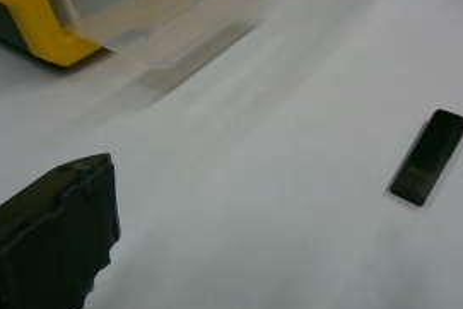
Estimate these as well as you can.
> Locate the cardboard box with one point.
Not in frame
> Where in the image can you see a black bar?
<429, 157>
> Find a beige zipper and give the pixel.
Not in this picture
